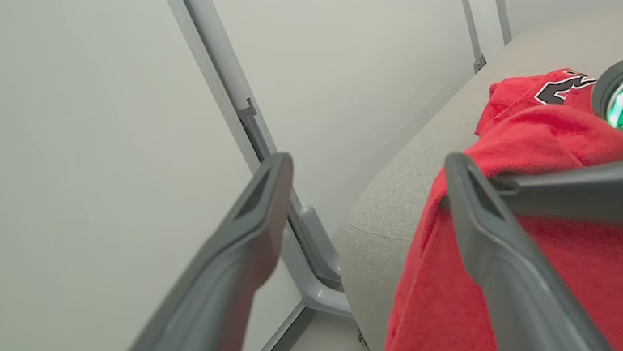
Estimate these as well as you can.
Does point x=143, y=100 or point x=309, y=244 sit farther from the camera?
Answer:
Point x=309, y=244
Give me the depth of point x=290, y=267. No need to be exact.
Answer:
859 millimetres
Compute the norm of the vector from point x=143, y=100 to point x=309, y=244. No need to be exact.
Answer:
453 millimetres
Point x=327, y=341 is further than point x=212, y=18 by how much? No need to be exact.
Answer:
150 millimetres
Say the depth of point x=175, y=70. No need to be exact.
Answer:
674 millimetres
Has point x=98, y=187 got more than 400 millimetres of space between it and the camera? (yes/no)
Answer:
Yes
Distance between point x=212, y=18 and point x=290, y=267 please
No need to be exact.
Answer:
508 millimetres
